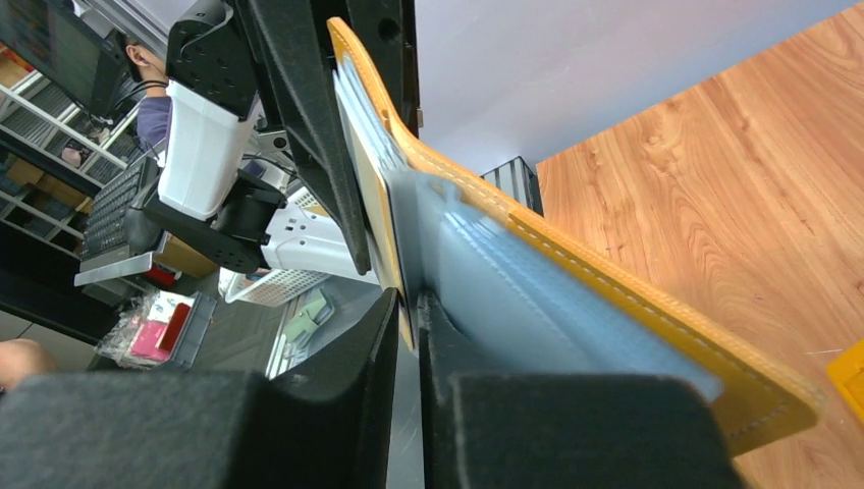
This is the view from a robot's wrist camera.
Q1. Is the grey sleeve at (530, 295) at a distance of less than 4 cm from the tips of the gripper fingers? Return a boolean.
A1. false

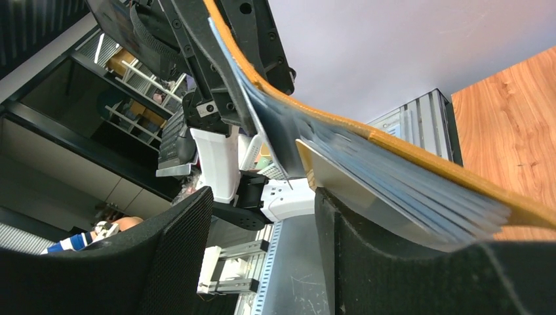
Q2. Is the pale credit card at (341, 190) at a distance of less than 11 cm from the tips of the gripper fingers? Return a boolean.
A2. true

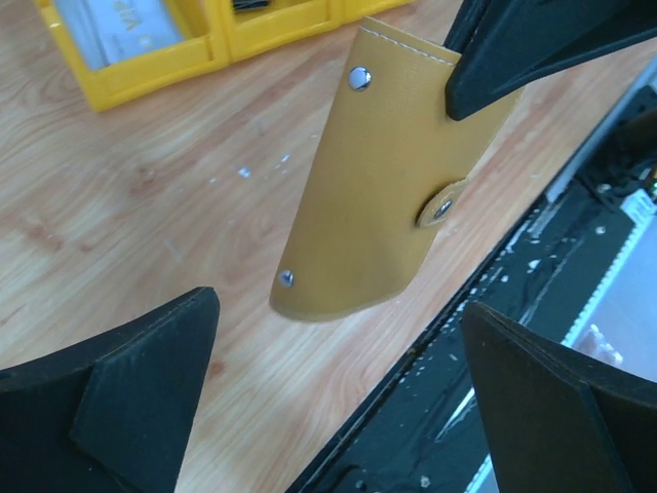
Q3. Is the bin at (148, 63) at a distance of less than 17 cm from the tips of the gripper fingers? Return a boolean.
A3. false

